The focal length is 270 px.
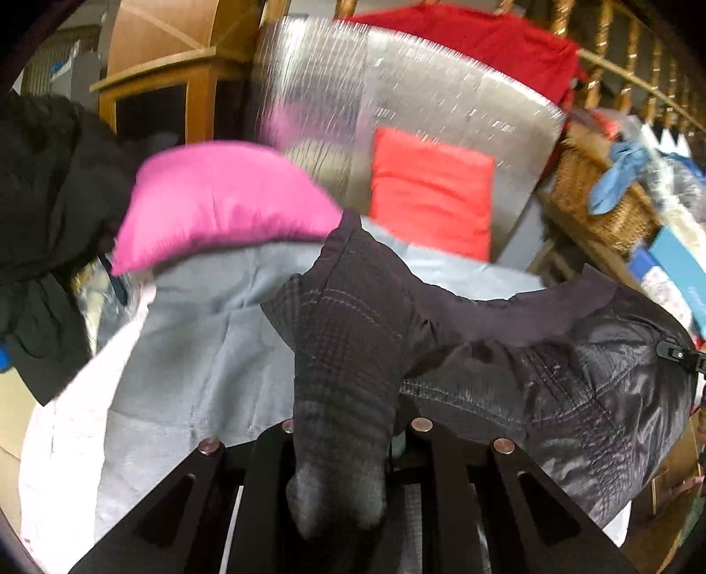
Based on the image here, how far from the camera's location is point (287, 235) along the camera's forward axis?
1.342ft

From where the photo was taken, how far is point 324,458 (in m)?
0.066

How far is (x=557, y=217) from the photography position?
0.678m

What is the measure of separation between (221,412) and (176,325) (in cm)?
18.7

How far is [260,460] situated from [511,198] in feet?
3.332

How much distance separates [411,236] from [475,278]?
0.204m

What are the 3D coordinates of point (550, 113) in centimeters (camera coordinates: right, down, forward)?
(63.6, -60.4, 53.6)

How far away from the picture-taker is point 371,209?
0.702 metres

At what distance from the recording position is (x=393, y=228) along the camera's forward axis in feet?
2.261

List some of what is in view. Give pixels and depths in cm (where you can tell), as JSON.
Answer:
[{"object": "grey bed sheet", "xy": [176, 353], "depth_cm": 36.0}, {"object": "silver foil mat", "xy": [441, 88], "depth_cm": 56.7}, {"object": "pink pillow", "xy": [220, 198], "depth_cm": 34.4}, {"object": "wicker basket", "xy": [575, 178]}, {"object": "red pillow", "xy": [433, 186], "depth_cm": 70.5}]

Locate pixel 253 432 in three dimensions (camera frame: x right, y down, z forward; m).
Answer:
(-0.127, 0.166, 0.302)

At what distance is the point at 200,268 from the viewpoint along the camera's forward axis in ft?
1.363

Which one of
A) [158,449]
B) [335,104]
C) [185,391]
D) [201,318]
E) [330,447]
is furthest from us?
[335,104]

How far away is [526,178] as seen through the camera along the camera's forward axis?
72.4 cm

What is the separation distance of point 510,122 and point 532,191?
285 millimetres

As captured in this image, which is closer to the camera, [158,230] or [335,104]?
[158,230]

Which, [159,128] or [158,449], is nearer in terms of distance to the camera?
[158,449]

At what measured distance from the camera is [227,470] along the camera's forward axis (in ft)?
0.211
